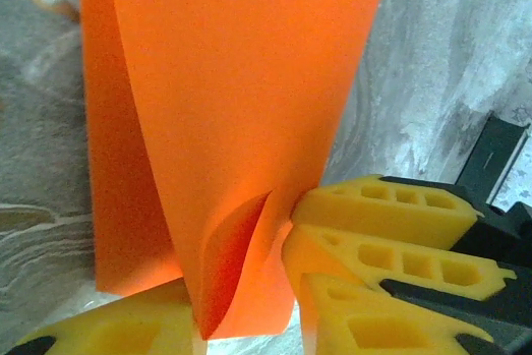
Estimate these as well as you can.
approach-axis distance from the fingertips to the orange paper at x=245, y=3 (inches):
0.9
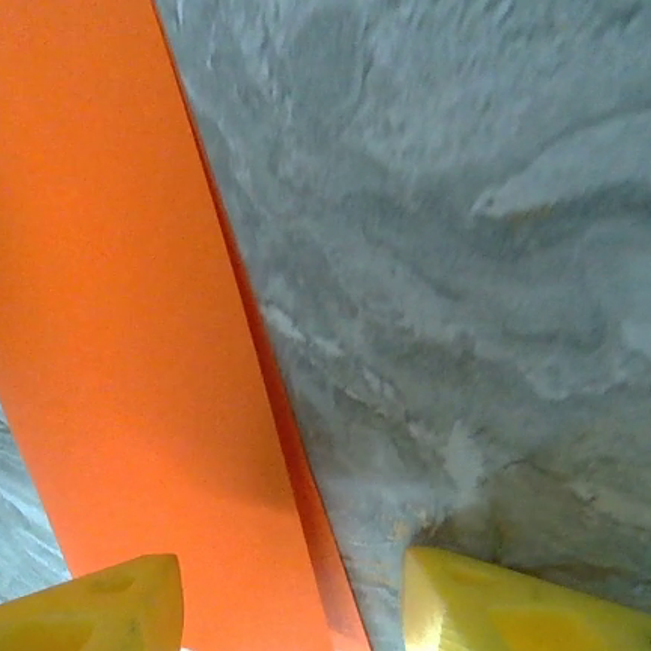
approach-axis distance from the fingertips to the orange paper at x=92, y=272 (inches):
1.5
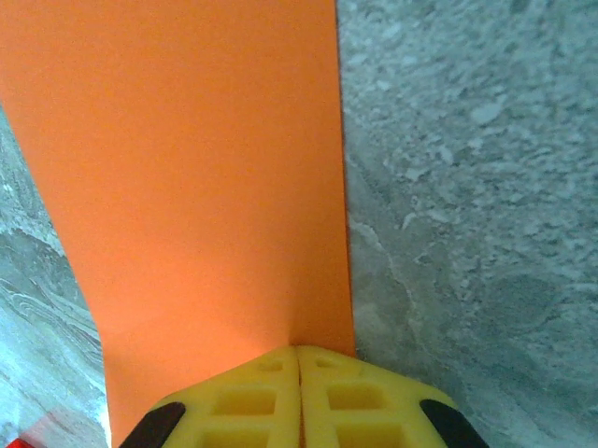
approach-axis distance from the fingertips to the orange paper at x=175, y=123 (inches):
0.4
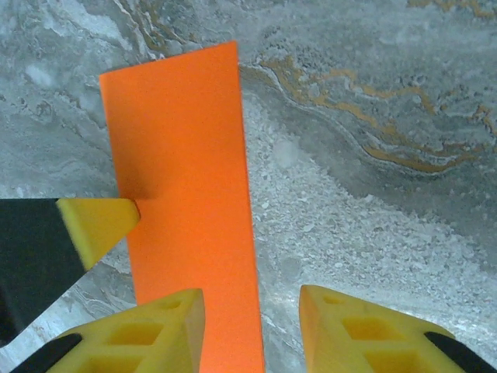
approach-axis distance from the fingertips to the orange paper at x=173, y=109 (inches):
3.7
